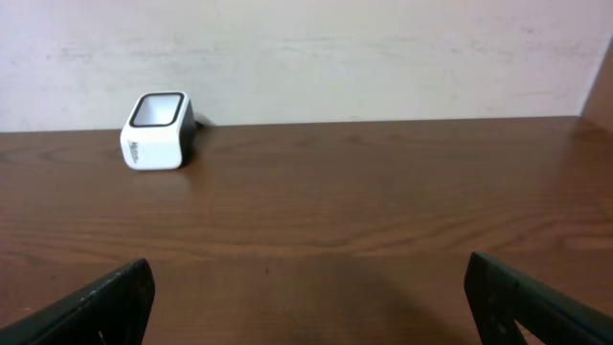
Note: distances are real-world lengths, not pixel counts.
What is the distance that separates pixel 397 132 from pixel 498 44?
21.7cm

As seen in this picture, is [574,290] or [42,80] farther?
[42,80]

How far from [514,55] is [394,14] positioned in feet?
0.73

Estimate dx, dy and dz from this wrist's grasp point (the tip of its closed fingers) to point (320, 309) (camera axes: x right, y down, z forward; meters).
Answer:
(0.014, 0.083, 0.169)

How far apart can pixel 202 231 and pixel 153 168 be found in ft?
0.57

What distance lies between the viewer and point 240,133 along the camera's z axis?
0.57 metres

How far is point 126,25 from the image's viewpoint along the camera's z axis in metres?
0.51

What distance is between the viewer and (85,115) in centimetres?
59.1

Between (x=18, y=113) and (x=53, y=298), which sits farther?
(x=18, y=113)

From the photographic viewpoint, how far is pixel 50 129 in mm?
608

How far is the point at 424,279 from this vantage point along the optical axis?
28.7 centimetres

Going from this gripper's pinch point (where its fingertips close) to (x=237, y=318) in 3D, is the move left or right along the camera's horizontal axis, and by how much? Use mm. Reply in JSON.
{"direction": "left", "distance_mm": 56}

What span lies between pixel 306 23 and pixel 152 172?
0.34 m

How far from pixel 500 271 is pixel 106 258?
0.36 metres

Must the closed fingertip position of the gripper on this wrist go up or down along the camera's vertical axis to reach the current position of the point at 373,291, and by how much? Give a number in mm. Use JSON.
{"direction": "down", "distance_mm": 73}

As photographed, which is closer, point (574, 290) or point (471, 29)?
point (574, 290)

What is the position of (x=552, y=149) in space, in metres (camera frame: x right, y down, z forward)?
(0.391, -0.033, 0.484)

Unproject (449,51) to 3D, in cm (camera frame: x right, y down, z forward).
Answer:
(24.6, -20.2, 51.9)

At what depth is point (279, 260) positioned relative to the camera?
0.31m

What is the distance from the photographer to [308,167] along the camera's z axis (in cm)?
46.4

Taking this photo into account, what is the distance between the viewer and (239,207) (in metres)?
0.39

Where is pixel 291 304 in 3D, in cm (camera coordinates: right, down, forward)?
(-1.0, 11.6, 27.0)

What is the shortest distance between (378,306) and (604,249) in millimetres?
244

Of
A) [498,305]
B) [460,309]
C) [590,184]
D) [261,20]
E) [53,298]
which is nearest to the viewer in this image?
[498,305]

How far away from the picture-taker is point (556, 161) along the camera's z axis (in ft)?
1.49

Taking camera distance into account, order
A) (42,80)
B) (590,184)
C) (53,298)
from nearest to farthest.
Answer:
(53,298) < (590,184) < (42,80)

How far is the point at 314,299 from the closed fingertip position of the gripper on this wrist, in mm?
194
